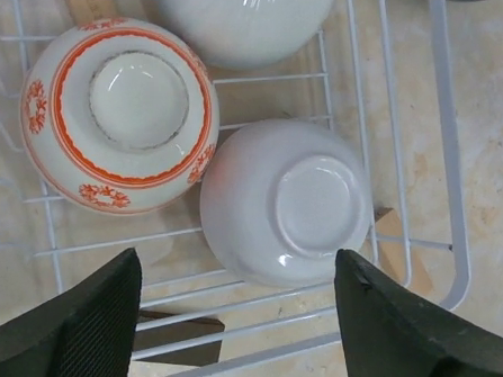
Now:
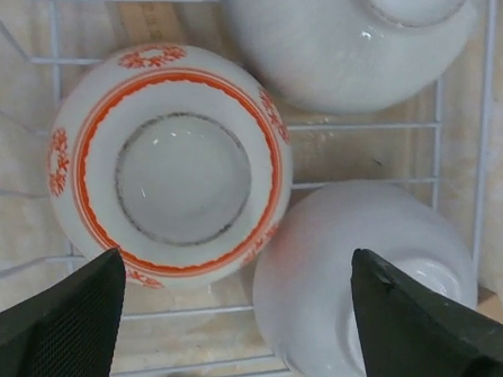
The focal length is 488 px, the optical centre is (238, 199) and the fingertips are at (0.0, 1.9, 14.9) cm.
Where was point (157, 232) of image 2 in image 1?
[123, 139]
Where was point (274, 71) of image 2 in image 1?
[193, 34]
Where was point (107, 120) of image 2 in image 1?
[75, 66]
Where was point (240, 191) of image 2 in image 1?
[181, 108]
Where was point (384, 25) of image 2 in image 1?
out of view
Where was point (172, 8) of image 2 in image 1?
out of view
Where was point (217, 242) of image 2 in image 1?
[169, 147]
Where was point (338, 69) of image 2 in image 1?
[241, 25]
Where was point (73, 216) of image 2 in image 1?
[52, 146]
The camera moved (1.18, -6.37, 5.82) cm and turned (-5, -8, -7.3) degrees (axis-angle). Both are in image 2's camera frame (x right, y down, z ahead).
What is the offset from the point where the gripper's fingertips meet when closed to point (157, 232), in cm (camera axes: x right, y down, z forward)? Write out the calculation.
In image 1: (123, 139)
Lens distortion: small
With the camera's turn undone = (123, 139) rotated by (5, 8, 7.3) degrees = (203, 87)
Disparity in y = 87 - 232 = -145 px
Pixels from centre = 87 - 199 = -112 px
Depth = (focal length * move down - pixels from centre * move ahead) / disparity = (488 * (-6.37) - (-112) * 5.82) / (-145) = (-3108.56 - (-651.84)) / (-145) = -2456.72 / (-145) = 16.9 cm
Right of the camera = (x - centre x) * depth / focal length = (157 - 238) * 16.9 / 488 = -2.8 cm
Down from the camera = (y - centre y) * depth / focal length = (232 - 199) * 16.9 / 488 = 1.1 cm
From the fingertips = (right, down, depth) - fingertips = (-2.8, 1.1, 16.9) - (0.0, 1.9, 14.9) = (-2.8, -0.8, 2.0) cm
Between the fingers? no
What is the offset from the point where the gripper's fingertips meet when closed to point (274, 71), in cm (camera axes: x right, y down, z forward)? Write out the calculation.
In image 1: (193, 34)
Lens distortion: small
With the camera's turn undone = (193, 34) rotated by (5, 8, 7.3) degrees = (286, -15)
Disparity in y = -15 - 71 = -86 px
Pixels from centre = -15 - 199 = -214 px
Depth = (focal length * move down - pixels from centre * move ahead) / disparity = (488 * (-6.37) - (-214) * 5.82) / (-86) = (-3108.56 - (-1245.48)) / (-86) = -1863.08 / (-86) = 21.7 cm
Right of the camera = (x - centre x) * depth / focal length = (274 - 238) * 21.7 / 488 = 1.6 cm
Down from the camera = (y - centre y) * depth / focal length = (71 - 199) * 21.7 / 488 = -5.7 cm
From the fingertips = (right, down, depth) - fingertips = (1.6, -5.7, 21.7) - (0.0, 1.9, 14.9) = (1.6, -7.6, 6.8) cm
Between the fingers? no
